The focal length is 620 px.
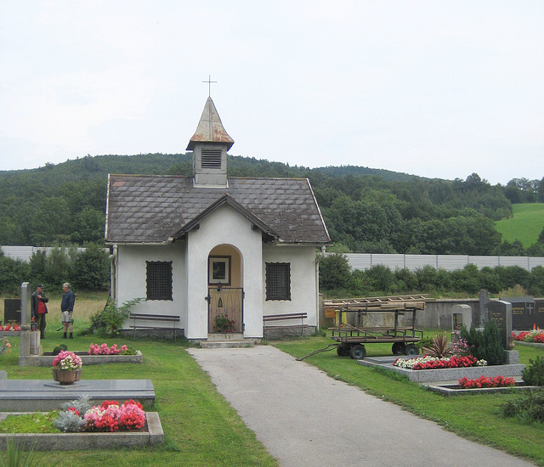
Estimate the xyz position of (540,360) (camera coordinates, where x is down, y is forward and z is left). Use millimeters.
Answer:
(2740, 13336, -5782)

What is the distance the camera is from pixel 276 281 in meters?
24.5

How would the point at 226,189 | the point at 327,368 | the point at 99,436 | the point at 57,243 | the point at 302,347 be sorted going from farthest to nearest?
1. the point at 57,243
2. the point at 226,189
3. the point at 302,347
4. the point at 327,368
5. the point at 99,436

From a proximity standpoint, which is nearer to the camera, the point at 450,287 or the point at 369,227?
the point at 450,287

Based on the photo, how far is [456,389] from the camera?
1303 centimetres

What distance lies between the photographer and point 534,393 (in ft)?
36.0

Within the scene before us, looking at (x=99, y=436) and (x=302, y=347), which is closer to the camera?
(x=99, y=436)

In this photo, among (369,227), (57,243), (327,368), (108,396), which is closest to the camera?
(108,396)

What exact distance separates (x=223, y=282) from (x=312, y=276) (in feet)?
11.7

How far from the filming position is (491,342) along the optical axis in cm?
1511

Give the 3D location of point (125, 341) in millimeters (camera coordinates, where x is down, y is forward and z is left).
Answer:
(3846, 21953, 5204)

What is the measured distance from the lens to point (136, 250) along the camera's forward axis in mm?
23688

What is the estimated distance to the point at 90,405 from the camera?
961 centimetres

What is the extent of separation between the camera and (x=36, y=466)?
7133mm

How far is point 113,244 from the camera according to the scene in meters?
23.0

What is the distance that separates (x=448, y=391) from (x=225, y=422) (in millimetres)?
4963

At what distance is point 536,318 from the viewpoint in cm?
2748

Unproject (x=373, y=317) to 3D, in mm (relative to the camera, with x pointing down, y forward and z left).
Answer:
(3576, 26156, -4295)

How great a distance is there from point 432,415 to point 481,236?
231 feet

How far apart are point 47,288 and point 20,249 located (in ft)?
20.8

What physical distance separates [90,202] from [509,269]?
43554 mm

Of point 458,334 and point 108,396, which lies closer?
point 108,396

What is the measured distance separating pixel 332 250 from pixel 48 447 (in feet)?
155
